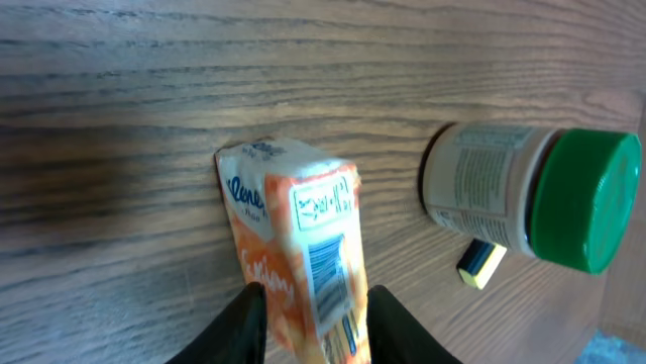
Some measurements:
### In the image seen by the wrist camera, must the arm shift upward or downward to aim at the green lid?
Up.

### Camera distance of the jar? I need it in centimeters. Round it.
Approximately 15 centimeters.

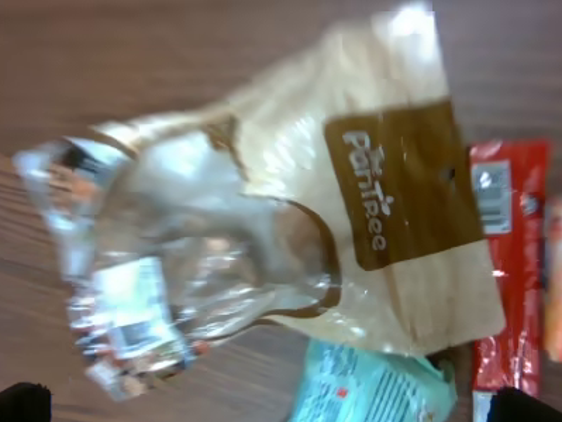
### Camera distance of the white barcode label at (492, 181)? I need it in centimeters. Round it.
Approximately 21 centimeters.

